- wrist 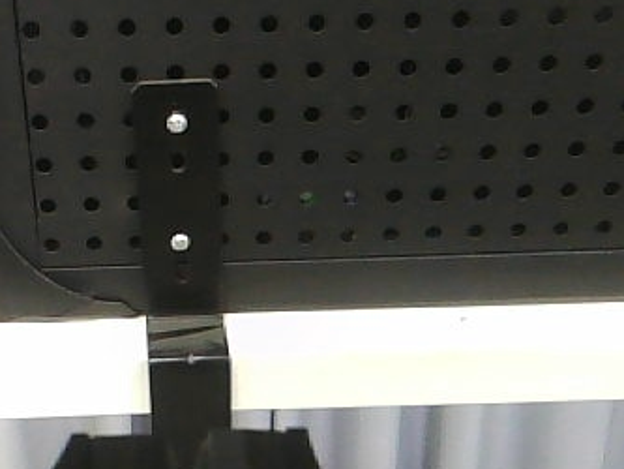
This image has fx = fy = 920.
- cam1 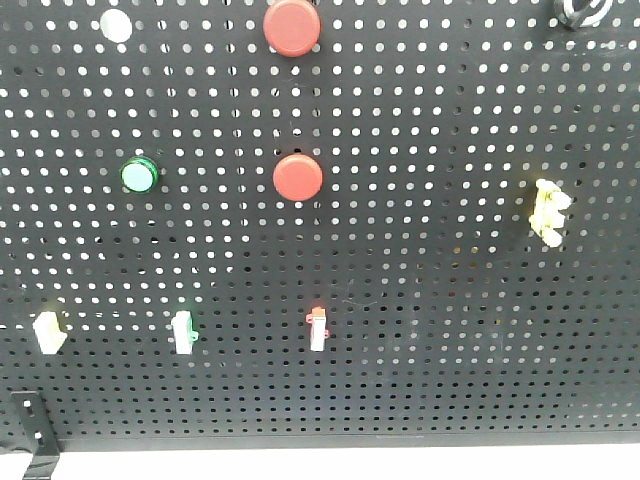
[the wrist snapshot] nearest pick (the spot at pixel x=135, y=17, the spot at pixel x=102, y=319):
The spot at pixel x=135, y=17
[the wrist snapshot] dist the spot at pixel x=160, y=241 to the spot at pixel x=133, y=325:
4 centimetres
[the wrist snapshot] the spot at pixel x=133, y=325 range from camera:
35 centimetres
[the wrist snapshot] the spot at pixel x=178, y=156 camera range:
33 centimetres
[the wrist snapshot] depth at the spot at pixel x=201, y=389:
33 centimetres
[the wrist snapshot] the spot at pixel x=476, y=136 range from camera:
34 centimetres
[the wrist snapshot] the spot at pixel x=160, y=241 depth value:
34 centimetres
